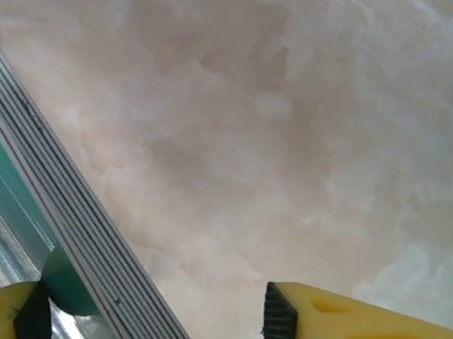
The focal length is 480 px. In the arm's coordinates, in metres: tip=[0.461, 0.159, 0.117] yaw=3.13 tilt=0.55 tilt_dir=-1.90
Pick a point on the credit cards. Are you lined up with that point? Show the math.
Credit cards: at (74, 233)
Spot straight below the gripper: (159, 306)
Gap right in the picture: about -0.017 m
Gap up in the picture: about 0.016 m
Picture right, in the arm's axes = (cos(yaw), sin(yaw)) = (cos(3.13), sin(3.13)) = (-1.000, 0.012)
Picture up, in the arm's axes = (-sin(yaw), cos(yaw)) = (-0.012, -1.000)
Move = gap right * picture right + gap up * picture up = -0.017 * (-1.000, 0.012) + 0.016 * (-0.012, -1.000) = (0.017, -0.016) m
Goal = tip + move = (0.461, 0.159) + (0.017, -0.016) = (0.478, 0.143) m
Length of the move = sqrt(0.017^2 + (-0.016)^2) = 0.023 m
Lined up (within 0.02 m)? 0.023 >= 0.02, so no
